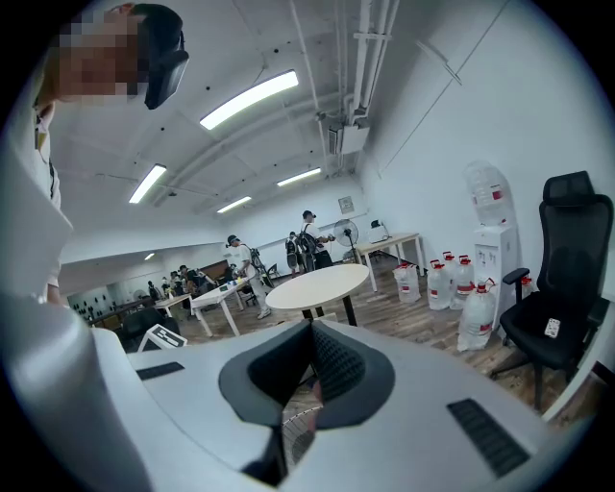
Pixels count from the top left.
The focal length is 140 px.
camera range to the surface at [381, 328]: 5 feet
the surface at [240, 219] depth (from camera): 21 feet
nearer of the surface at [340, 235] and the surface at [327, 284]: The surface at [327, 284]
